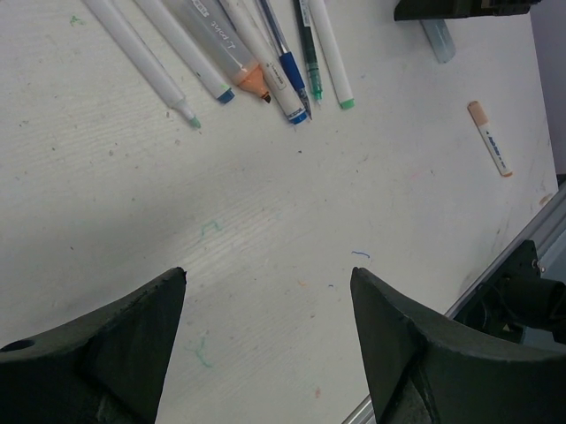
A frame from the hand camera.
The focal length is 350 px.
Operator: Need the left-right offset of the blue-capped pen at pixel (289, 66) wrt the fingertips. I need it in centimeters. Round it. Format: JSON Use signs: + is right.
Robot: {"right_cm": 1}
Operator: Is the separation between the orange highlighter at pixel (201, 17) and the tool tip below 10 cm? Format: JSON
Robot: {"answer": false}
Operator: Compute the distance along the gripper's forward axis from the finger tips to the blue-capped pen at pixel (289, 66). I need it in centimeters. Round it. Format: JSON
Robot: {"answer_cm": 18}
